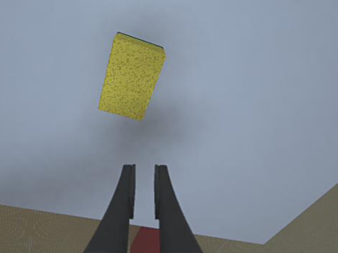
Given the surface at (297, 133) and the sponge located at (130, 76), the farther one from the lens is the surface at (297, 133).
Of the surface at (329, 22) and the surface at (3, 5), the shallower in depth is the surface at (3, 5).
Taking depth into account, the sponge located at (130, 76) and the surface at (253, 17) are 19 centimeters apart.
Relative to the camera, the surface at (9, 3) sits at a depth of 25 centimeters.
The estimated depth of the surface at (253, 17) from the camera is 30 centimeters.
